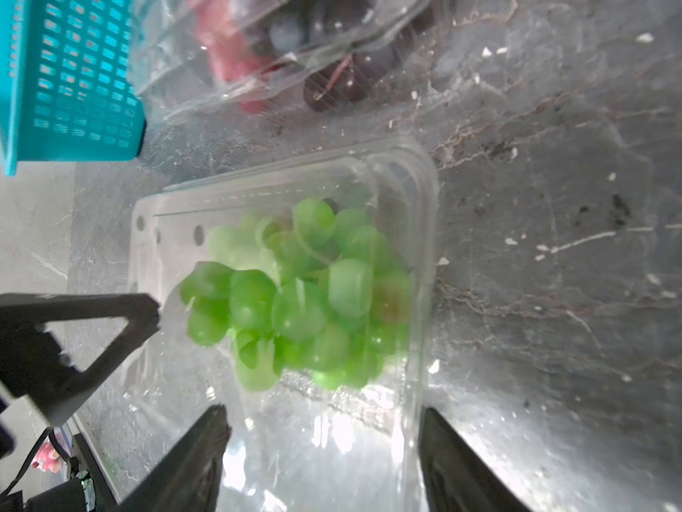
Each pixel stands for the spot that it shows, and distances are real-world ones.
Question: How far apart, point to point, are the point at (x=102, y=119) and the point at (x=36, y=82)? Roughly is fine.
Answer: About 2 inches

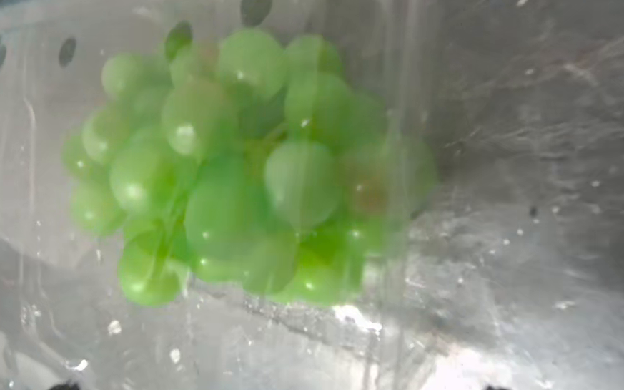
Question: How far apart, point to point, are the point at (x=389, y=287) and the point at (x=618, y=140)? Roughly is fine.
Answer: About 3 inches

